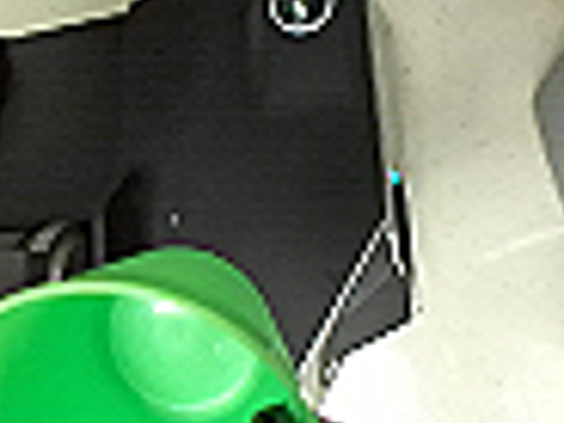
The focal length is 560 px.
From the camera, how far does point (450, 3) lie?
29.46 inches

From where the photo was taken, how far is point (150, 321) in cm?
18.3

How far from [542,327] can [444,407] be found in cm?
14.6

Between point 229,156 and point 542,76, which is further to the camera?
point 542,76

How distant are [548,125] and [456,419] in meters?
0.36

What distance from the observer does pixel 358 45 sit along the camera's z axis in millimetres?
466

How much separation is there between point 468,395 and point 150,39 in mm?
542

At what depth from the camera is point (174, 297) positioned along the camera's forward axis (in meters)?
0.13

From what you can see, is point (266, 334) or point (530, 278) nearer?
point (266, 334)

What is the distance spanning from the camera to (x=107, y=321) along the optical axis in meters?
0.18

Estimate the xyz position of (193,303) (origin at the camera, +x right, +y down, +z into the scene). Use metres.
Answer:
(-0.021, 0.022, 0.129)

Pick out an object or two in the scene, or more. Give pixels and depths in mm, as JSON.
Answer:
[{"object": "green bowl", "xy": [107, 377], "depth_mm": 180}]

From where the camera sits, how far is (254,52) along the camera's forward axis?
48.3 cm

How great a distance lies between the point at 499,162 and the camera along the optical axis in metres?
0.72

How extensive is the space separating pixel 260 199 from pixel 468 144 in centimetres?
37.7

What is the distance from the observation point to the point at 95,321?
0.18 m

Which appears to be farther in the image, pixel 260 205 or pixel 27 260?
pixel 260 205

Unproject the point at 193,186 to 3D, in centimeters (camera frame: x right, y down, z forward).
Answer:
(-7.6, -2.1, 46.3)
